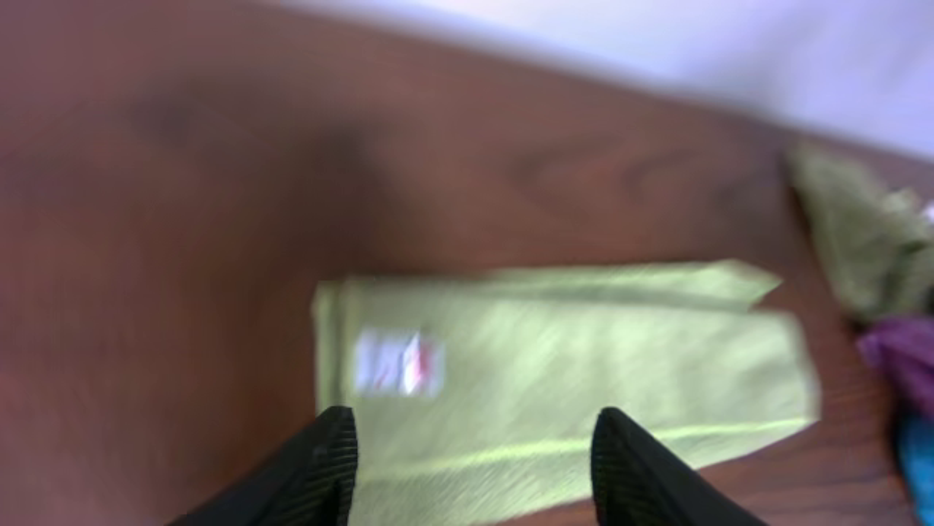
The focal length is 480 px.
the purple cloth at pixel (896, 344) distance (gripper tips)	443 mm
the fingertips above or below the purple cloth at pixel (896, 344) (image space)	below
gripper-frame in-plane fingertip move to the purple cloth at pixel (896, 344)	right: 341 mm, down: 151 mm
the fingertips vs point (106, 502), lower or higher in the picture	higher
